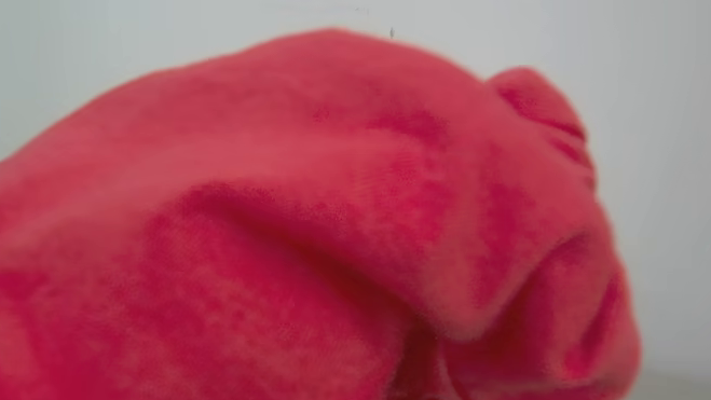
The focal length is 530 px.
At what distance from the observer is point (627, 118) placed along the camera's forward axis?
0.557 meters

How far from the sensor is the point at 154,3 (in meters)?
0.557

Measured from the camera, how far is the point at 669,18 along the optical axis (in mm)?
533

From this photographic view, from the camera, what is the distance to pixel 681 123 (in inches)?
21.86

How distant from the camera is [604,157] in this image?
22.30 inches

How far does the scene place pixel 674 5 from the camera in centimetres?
52.9

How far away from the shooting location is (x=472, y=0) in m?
0.540

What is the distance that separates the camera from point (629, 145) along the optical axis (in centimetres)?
56.3
